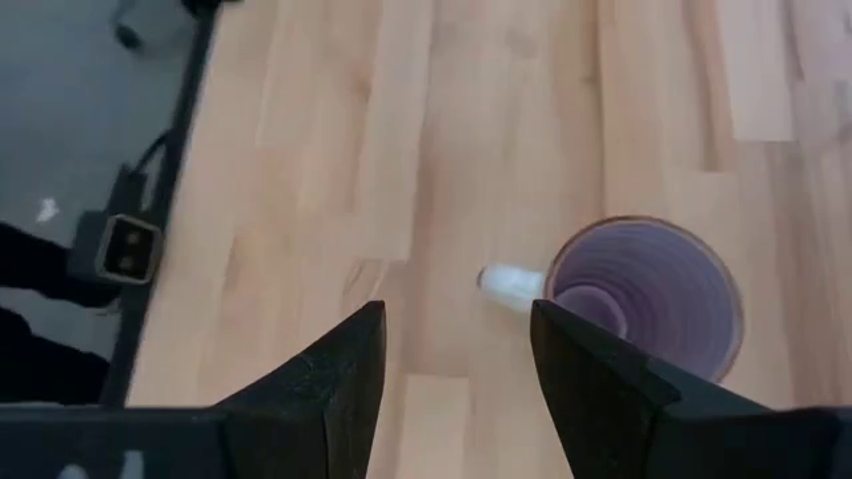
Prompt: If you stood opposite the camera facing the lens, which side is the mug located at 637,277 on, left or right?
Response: left

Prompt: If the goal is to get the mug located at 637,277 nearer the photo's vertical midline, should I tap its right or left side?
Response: right

